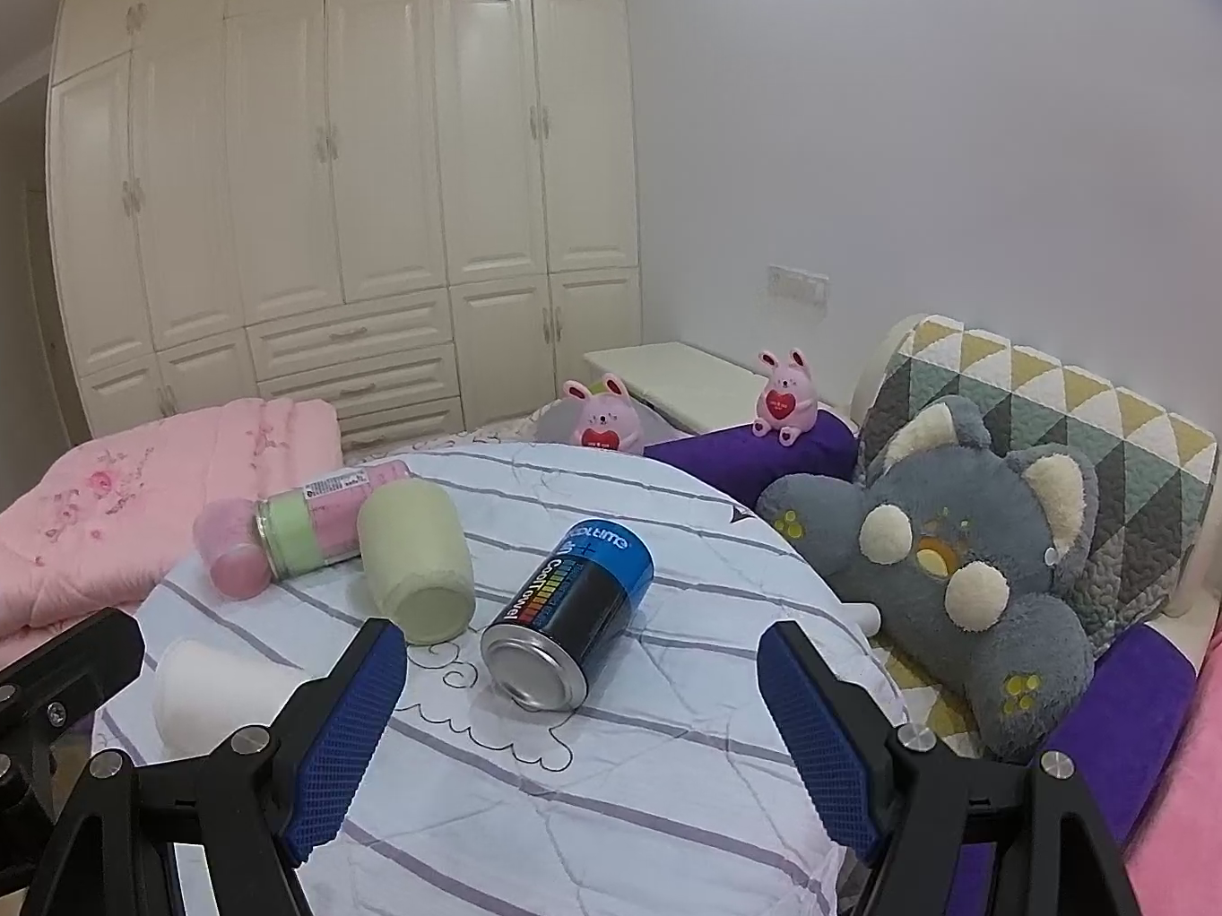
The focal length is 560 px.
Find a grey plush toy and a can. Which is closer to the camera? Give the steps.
Grey plush toy: at (965, 544), depth ≈ 61.5 cm
Can: at (581, 597), depth ≈ 29.4 cm
Compare the depths: 29.4 < 61.5
Answer: can
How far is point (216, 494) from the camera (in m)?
0.939
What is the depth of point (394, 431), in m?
2.086
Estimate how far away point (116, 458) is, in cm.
107.4
